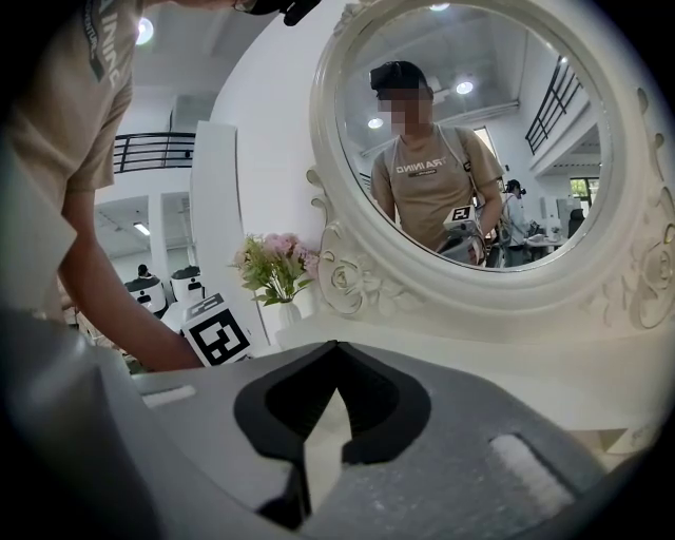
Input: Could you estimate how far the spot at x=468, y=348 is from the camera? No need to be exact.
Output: ~16 cm
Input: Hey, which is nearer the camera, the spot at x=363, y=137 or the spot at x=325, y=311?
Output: the spot at x=363, y=137
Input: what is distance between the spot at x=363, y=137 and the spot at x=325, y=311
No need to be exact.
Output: ~36 cm
